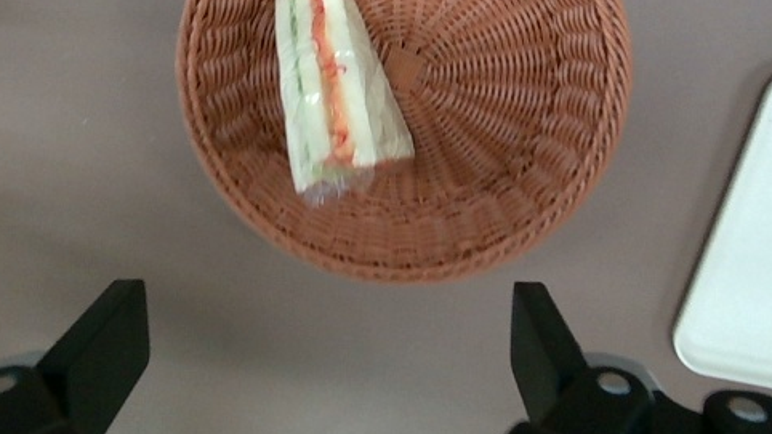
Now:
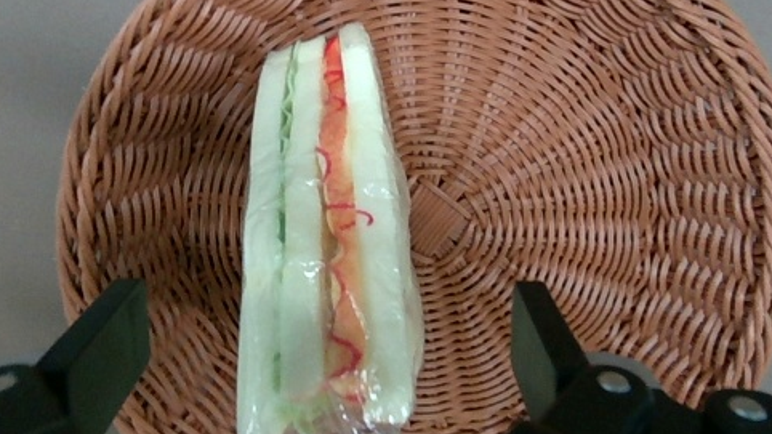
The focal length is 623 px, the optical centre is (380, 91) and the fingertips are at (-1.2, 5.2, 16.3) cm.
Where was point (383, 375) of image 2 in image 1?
[359, 144]
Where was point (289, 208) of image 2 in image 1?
[301, 73]
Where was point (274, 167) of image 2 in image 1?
[291, 53]
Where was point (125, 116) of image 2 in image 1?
[203, 44]
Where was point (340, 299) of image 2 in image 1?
[333, 112]
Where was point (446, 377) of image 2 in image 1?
[438, 166]
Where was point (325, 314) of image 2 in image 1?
[327, 121]
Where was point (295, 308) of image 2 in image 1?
[311, 121]
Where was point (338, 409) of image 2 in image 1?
[340, 163]
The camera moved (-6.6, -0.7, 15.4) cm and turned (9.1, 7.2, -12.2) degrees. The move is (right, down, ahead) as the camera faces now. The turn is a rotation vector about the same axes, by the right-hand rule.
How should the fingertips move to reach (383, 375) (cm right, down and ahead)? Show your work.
Match in image 1: (359, 144)
Lens distortion: small
Corrected for the turn = (359, 144) rotated by (-9.1, -7.2, 12.2) degrees = (257, 232)
Shift in y = 232 − 375 = -143 px
Pixels from centre = 232 − 91 = 141 px
Depth = (focal length × move down − pixels from centre × move ahead) ÷ shift = (623 × (-0.7) − 141 × 15.4) ÷ (-143) = (-436.1 − 2171.4) ÷ (-143) = -2607.5 ÷ (-143) = 18.2 cm
Right of the camera = (x − centre x) × depth ÷ focal length = (383 − 380) × 18.2 ÷ 623 = 0.1 cm
Down from the camera = (y − centre y) × depth ÷ focal length = (375 − 91) × 18.2 ÷ 623 = 8.3 cm
Offset = (right, down, depth) − fingertips = (0.1, 8.3, 18.2) − (-1.2, 5.2, 16.3) = (1.3, 3.1, 1.9) cm
Between the fingers? no
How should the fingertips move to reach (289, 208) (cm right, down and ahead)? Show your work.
Match in image 1: (301, 73)
Lens distortion: small
Corrected for the turn = (301, 73) rotated by (-9.1, -7.2, 12.2) degrees = (215, 147)
Shift in x = 215 − 289 = -74 px
Pixels from centre = 215 − 380 = -165 px
Depth = (focal length × move right − pixels from centre × move ahead) ÷ shift = (623 × (-6.6) − (-165) × 15.4) ÷ (-74) = (-4111.8 − (-2541)) ÷ (-74) = -1570.8 ÷ (-74) = 21.2 cm
Right of the camera = (x − centre x) × depth ÷ focal length = (289 − 380) × 21.2 ÷ 623 = -3.1 cm
Down from the camera = (y − centre y) × depth ÷ focal length = (208 − 91) × 21.2 ÷ 623 = 4.0 cm
Offset = (right, down, depth) − fingertips = (-3.1, 4.0, 21.2) − (-1.2, 5.2, 16.3) = (-1.9, -1.2, 4.9) cm
Between the fingers? no
